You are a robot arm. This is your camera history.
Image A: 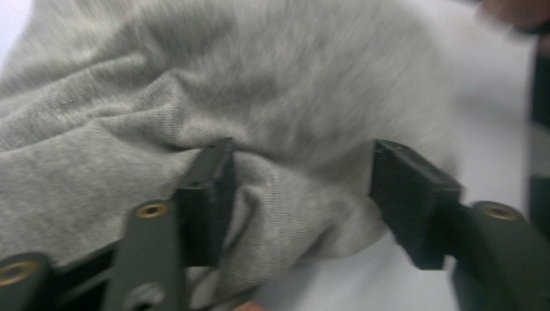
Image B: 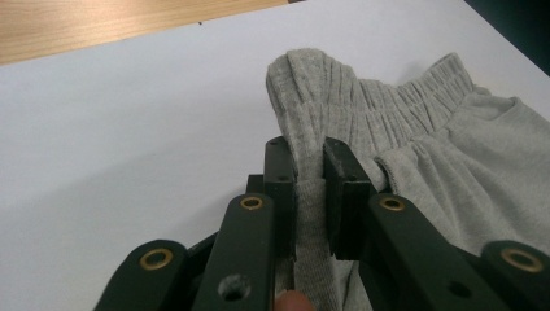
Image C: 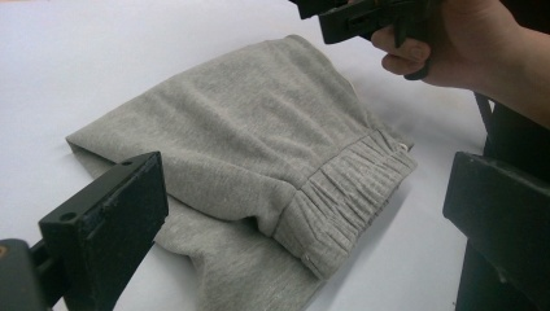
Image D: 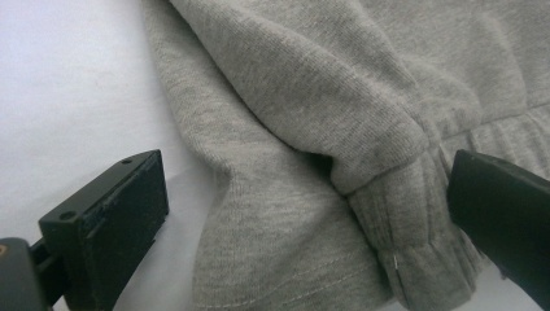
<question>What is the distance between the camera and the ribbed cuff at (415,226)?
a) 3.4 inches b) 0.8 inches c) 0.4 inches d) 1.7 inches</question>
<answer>a)</answer>
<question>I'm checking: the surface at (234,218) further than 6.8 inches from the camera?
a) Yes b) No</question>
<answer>b)</answer>
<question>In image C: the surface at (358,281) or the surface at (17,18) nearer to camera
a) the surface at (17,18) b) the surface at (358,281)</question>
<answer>b)</answer>
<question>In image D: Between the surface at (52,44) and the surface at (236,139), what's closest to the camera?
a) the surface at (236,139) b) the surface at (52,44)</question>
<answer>a)</answer>
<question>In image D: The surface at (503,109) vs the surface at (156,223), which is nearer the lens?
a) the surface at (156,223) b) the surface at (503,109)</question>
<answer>a)</answer>
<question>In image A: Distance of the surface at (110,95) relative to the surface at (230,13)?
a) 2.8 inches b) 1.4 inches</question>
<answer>a)</answer>
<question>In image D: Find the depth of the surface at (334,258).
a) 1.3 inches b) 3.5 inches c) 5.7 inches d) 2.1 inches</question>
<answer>b)</answer>
